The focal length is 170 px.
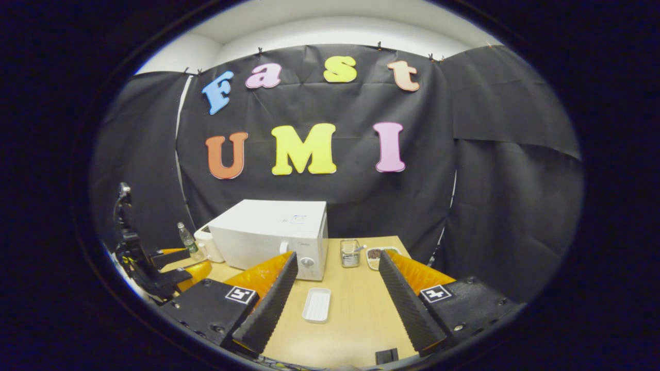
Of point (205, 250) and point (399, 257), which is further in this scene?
point (205, 250)

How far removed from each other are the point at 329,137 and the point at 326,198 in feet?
1.269

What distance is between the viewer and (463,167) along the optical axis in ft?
2.453

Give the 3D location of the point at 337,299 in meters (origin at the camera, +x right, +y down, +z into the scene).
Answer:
(0.020, 0.423, 0.448)

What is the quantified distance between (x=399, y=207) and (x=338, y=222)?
0.382 m

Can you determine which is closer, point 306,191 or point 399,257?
point 399,257

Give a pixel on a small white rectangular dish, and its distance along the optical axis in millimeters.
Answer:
(316, 304), 406 millimeters

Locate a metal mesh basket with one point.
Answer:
[350, 252]

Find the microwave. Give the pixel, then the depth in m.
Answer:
[273, 232], 0.479 m

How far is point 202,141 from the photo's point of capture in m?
0.807

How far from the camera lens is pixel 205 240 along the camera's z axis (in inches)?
19.85

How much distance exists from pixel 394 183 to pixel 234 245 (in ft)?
2.809

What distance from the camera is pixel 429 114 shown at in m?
0.769

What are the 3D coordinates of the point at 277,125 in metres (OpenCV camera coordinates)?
(-0.310, -0.410, 0.844)

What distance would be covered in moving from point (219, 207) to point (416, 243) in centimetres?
138.8

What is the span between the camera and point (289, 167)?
90.8 centimetres

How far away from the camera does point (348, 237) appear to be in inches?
38.83

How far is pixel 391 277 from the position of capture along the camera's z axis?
0.336 feet

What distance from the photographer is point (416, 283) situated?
81 mm

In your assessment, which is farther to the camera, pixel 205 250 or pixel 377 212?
pixel 377 212
